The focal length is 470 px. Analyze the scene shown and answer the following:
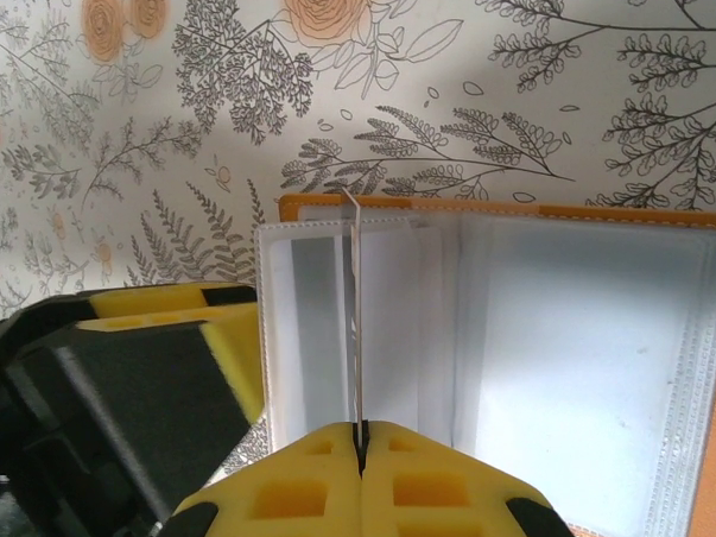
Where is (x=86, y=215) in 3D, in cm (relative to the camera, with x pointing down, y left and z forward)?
(-3.3, 17.2, 28.9)

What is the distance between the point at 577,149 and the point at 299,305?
0.297ft

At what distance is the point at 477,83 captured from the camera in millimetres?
142

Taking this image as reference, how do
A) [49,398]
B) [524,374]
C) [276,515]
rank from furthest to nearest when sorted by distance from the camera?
[524,374] → [49,398] → [276,515]

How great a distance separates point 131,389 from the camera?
0.122m

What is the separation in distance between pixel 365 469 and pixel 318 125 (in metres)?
0.138

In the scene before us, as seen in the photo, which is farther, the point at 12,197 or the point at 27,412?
the point at 12,197

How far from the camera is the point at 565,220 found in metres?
0.136

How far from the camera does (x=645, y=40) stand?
11.7cm

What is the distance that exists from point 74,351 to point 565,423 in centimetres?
14.2

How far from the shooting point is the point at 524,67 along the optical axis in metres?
0.134

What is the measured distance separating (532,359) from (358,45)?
0.398ft

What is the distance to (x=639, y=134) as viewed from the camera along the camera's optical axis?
122mm

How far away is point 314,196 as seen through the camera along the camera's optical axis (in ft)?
0.609

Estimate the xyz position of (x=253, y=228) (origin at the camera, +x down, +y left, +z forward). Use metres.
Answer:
(-0.018, 0.047, 0.209)

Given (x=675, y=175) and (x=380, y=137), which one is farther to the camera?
(x=380, y=137)

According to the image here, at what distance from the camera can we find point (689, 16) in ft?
0.365

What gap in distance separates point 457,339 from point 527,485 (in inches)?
3.76

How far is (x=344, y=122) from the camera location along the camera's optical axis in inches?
6.73

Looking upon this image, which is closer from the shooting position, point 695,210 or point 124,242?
point 695,210

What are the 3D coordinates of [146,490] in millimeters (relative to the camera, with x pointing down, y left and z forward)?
(61, 58, 125)

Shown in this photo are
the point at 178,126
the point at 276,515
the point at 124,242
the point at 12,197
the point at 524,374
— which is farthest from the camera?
the point at 12,197

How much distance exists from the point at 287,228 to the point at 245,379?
0.155 ft
